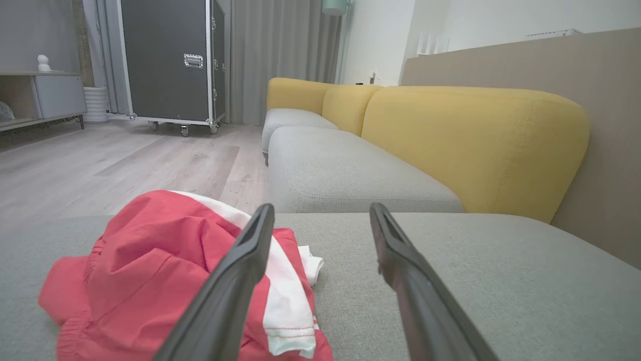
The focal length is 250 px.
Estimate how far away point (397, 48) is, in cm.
181.1
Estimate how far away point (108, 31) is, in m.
2.678
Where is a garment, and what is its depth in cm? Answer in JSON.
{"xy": [118, 292], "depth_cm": 15.4}
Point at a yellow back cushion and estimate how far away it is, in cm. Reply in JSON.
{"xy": [495, 141], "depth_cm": 70.5}
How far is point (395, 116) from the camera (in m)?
1.267
